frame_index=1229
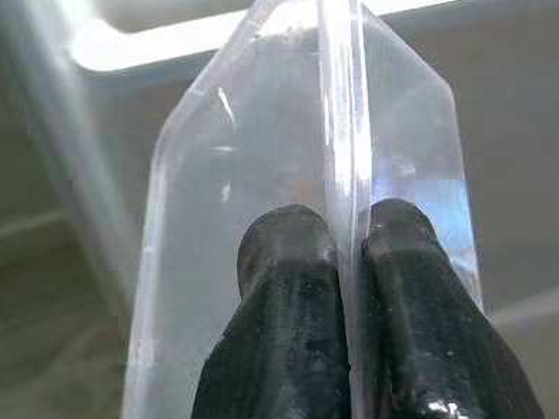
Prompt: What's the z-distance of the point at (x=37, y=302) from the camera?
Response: 0.834 meters, roughly.

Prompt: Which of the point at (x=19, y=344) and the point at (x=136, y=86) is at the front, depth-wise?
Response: Pretty sure it's the point at (x=136, y=86).

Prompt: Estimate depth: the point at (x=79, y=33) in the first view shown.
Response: I'd estimate 0.213 meters.

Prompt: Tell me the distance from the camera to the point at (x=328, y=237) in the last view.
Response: 0.082 meters or so.

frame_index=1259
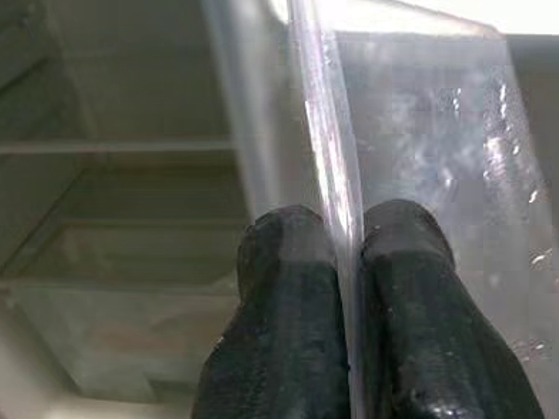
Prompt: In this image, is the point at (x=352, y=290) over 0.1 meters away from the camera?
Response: no

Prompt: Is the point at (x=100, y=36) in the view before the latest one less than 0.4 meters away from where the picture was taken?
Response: yes

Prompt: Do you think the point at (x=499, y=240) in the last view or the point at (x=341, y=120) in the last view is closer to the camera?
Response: The point at (x=341, y=120) in the last view, by the look of it.

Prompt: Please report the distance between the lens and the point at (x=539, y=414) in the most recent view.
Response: That's 0.060 meters.

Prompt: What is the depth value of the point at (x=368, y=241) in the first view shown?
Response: 0.081 meters.

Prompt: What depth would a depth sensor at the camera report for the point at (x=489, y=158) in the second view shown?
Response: Depth: 0.126 meters.

